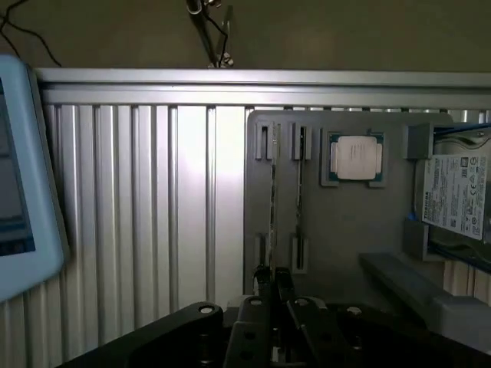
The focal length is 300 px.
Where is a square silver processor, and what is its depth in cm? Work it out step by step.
Location: (355, 153)
Opposite edges: (331, 157), (381, 157)
Size in pixels = 381 − 331 = 50 px
Actual size ≈ 4.9 cm
Depth = focal length × actual size ÷ size in pixels = 300 × 4.9 ÷ 50 = 29.4 cm
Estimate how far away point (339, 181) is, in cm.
30.2
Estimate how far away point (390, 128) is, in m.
0.299
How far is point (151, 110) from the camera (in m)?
0.310
